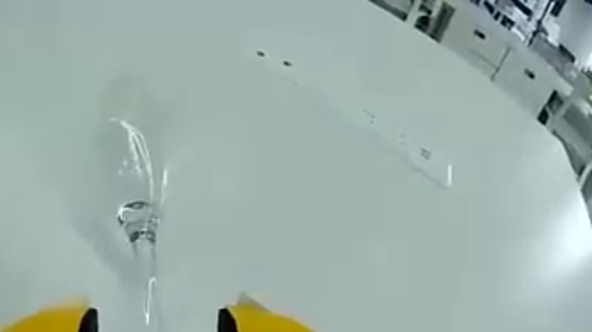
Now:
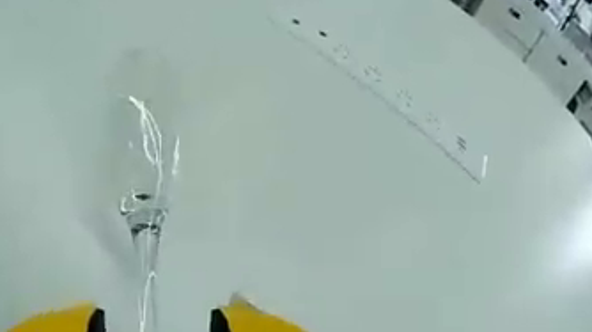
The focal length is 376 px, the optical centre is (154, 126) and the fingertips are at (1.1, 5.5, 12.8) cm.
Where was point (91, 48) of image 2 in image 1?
[77, 78]
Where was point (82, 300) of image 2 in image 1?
[75, 301]
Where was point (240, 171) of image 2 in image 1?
[224, 185]
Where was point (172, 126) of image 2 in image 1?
[160, 146]
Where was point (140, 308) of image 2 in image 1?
[144, 300]
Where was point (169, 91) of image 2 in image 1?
[153, 115]
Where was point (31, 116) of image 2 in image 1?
[22, 137]
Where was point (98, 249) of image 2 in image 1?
[92, 256]
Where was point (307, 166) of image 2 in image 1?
[285, 180]
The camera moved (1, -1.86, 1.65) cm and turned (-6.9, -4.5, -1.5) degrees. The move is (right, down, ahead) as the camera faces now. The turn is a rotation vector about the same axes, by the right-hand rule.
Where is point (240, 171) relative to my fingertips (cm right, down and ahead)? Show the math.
Same point in image 1: (224, 185)
Lens distortion: small
Without the rotation = (224, 185) rotated by (6.9, 4.5, 1.5) degrees = (253, 142)
Parallax in y = 142 − 171 = -29 px
Pixels from centre = 142 − 126 = 16 px
Depth = (focal length × move down − pixels from centre × move ahead) ÷ parallax = (376 × (-1.86) − 16 × 1.65) ÷ (-29) = (-699.36 − 26.4) ÷ (-29) = -725.76 ÷ (-29) = 25.0 cm
Right of the camera = (x − centre x) × depth ÷ focal length = (240 − 154) × 25.0 ÷ 376 = 5.7 cm
Down from the camera = (y − centre y) × depth ÷ focal length = (171 − 126) × 25.0 ÷ 376 = 3.0 cm
From the fingertips = (right, down, depth) − fingertips = (5.7, 3.0, 25.0) − (1.1, 5.5, 12.8) = (4.6, -2.5, 12.2) cm
Would the fingertips close on that exact spot? no
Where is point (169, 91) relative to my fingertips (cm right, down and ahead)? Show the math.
Same point in image 1: (153, 115)
Lens distortion: small
Without the rotation = (153, 115) rotated by (6.9, 4.5, 1.5) degrees = (184, 70)
Parallax in y = 70 − 91 = -21 px
Pixels from centre = 70 − 126 = -56 px
Depth = (focal length × move down − pixels from centre × move ahead) ÷ parallax = (376 × (-1.86) − (-56) × 1.65) ÷ (-21) = (-699.36 − (-92.4)) ÷ (-21) = -606.96 ÷ (-21) = 28.9 cm
Right of the camera = (x − centre x) × depth ÷ focal length = (169 − 154) × 28.9 ÷ 376 = 1.2 cm
Down from the camera = (y − centre y) × depth ÷ focal length = (91 − 126) × 28.9 ÷ 376 = -2.7 cm
From the fingertips = (right, down, depth) − fingertips = (1.2, -2.7, 28.9) − (1.1, 5.5, 12.8) = (0.1, -8.2, 16.1) cm
Would the fingertips close on that exact spot? no
